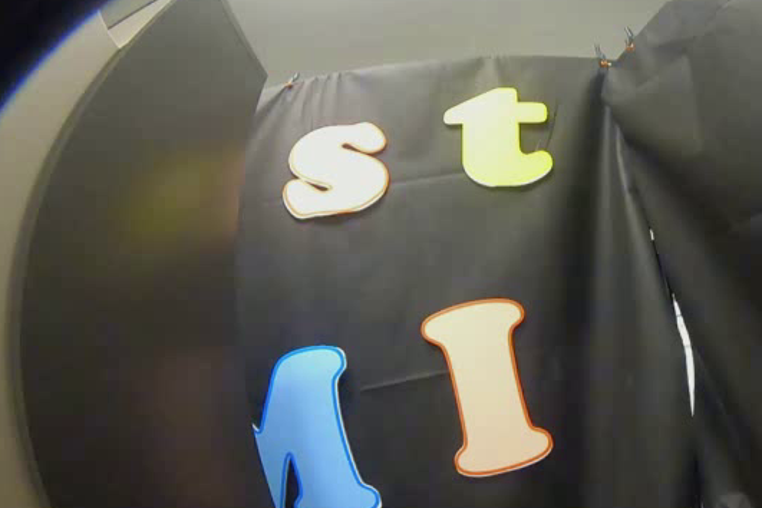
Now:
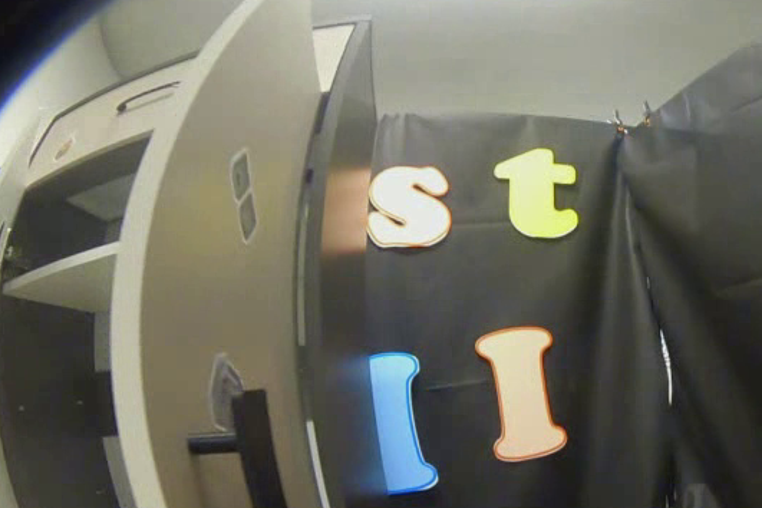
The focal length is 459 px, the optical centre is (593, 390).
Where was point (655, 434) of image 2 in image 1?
[672, 430]
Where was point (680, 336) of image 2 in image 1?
[695, 295]
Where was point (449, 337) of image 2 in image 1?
[388, 322]
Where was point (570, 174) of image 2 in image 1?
[540, 112]
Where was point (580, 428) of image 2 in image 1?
[572, 427]
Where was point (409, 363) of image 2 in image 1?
[334, 358]
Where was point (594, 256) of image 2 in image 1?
[579, 208]
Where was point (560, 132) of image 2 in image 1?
[527, 71]
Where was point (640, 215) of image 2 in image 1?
[633, 151]
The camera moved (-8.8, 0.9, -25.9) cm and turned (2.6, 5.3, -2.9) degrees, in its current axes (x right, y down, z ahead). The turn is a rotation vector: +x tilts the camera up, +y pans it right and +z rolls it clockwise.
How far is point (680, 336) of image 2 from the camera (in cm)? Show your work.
Match in image 1: (695, 295)
Lens distortion: too large to triangulate
Depth ~ 97.6 cm
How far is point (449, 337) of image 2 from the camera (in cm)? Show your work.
Match in image 1: (388, 322)
Lens distortion: too large to triangulate
Depth ~ 91.6 cm
